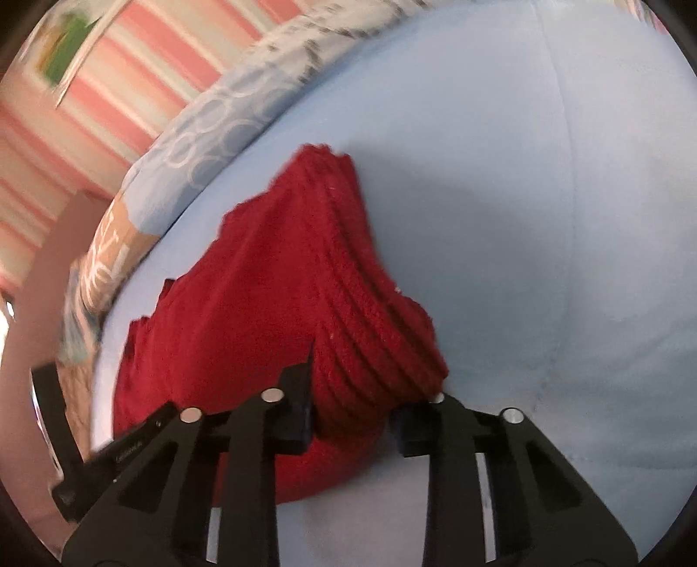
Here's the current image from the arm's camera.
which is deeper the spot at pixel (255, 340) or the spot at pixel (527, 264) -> spot at pixel (255, 340)
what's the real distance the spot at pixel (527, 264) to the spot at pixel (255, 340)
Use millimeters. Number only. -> 157
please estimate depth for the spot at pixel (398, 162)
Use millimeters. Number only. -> 197
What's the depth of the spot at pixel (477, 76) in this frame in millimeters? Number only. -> 197
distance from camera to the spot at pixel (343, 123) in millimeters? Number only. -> 279
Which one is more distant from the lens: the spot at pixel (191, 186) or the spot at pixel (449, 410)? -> spot at pixel (191, 186)
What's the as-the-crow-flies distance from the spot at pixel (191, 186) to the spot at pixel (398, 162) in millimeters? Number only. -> 482
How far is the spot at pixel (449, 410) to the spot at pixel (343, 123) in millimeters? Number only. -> 307
